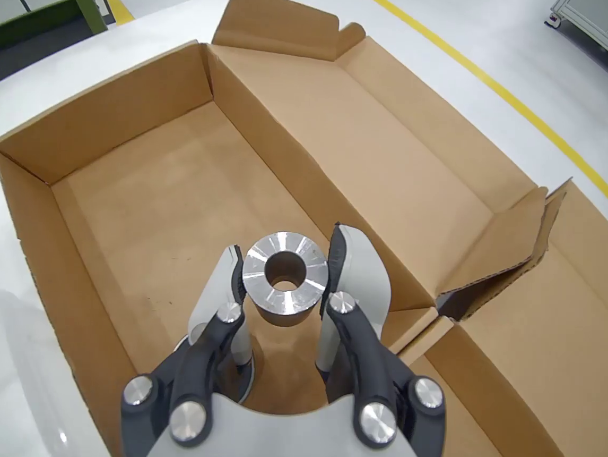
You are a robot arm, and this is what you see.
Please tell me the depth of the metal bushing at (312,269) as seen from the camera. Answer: roughly 115 millimeters
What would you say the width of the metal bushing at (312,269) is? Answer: roughly 38 millimeters
